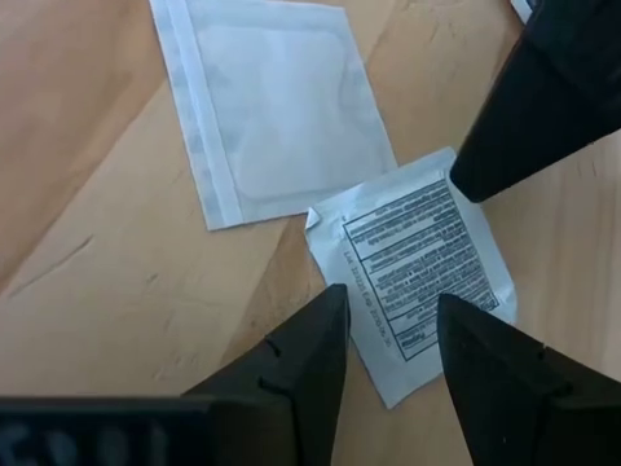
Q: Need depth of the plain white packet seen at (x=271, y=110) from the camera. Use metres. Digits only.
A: 0.115
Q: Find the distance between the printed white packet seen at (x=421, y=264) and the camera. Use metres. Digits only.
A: 0.119
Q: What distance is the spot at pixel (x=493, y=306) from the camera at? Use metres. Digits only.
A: 0.125
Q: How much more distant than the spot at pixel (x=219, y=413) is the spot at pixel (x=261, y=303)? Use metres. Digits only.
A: 0.063
